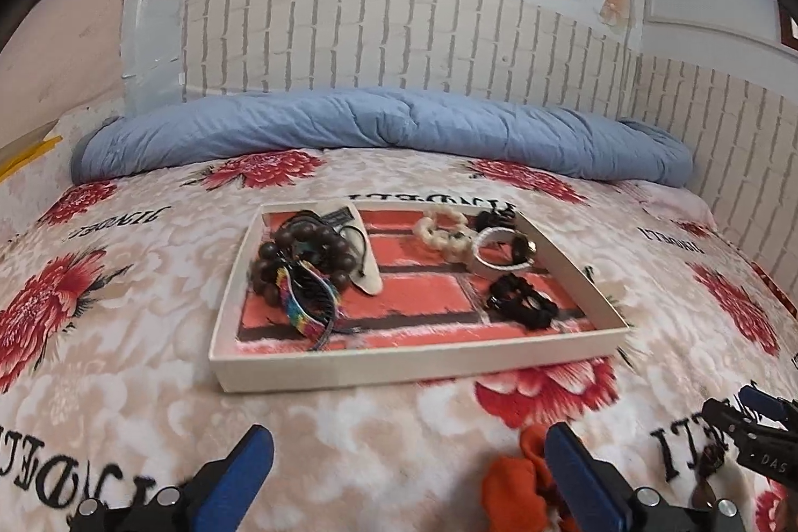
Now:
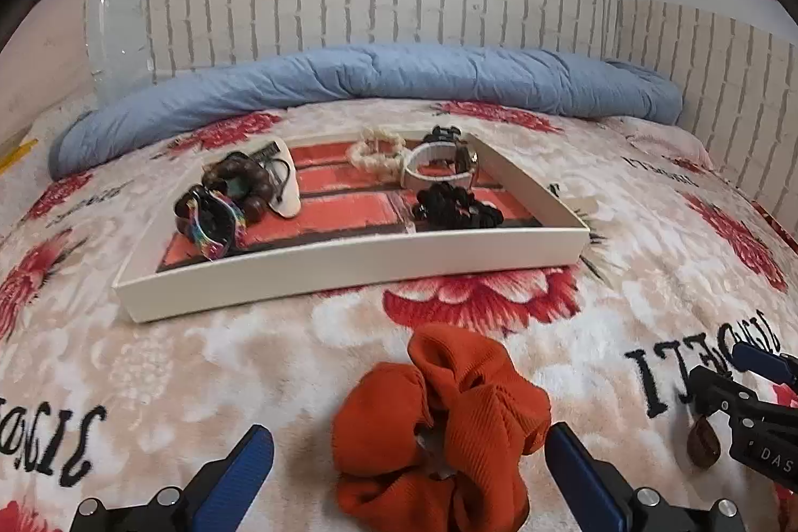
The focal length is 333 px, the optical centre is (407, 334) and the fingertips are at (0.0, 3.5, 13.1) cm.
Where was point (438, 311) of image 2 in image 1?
[520, 402]
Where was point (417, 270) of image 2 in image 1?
[502, 366]
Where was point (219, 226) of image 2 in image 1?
[311, 300]
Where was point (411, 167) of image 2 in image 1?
[478, 253]
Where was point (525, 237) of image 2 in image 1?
[585, 340]
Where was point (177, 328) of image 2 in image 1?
[278, 404]
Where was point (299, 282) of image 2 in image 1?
[407, 374]
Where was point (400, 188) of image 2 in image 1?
[465, 271]
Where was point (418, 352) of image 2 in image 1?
[529, 448]
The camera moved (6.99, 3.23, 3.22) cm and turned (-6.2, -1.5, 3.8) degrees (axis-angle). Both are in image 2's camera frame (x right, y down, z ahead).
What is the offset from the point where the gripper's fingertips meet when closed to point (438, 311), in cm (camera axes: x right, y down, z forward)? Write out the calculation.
In image 1: (520, 402)
Lens distortion: too large to triangulate
Depth: about 19.2 cm
Right of the camera = (x - centre x) * depth / focal length = (438 - 407) * 19.2 / 333 = 1.8 cm
Down from the camera = (y - centre y) * depth / focal length = (311 - 334) * 19.2 / 333 = -1.3 cm
From the fingertips = (right, down, depth) - fingertips = (1.8, -1.3, 19.2) - (0.0, 3.5, 13.1) = (1.8, -4.8, 6.1) cm
If I closed now, would that point be between the fingertips? no
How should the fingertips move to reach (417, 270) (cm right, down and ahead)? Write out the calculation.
In image 1: (502, 366)
Lens distortion: small
Without the rotation = (502, 366) rotated by (6.2, 1.5, -3.8) degrees = (512, 323)
Shift in x = 512 - 417 = 95 px
Pixels from centre = 512 - 407 = 105 px
Depth = (focal length * move right - pixels from centre * move ahead) / shift = (333 * 6.99 - 105 * 3.22) / 95 = (2327.67 - 338.1) / 95 = 1989.57 / 95 = 20.9 cm
Right of the camera = (x - centre x) * depth / focal length = (417 - 407) * 20.9 / 333 = 0.6 cm
Down from the camera = (y - centre y) * depth / focal length = (270 - 334) * 20.9 / 333 = -4.0 cm
From the fingertips = (right, down, depth) - fingertips = (0.6, -4.0, 20.9) - (0.0, 3.5, 13.1) = (0.6, -7.5, 7.8) cm
If I closed now, would that point be between the fingertips? no
